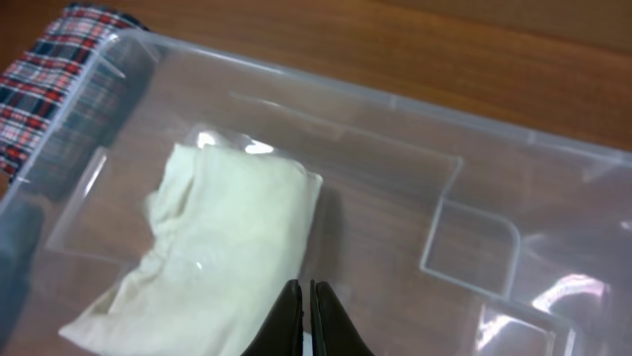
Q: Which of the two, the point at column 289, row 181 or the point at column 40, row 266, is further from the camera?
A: The point at column 40, row 266 is further.
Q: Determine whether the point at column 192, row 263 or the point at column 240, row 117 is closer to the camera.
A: The closer one is the point at column 192, row 263.
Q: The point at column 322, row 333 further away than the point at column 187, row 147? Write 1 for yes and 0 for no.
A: 0
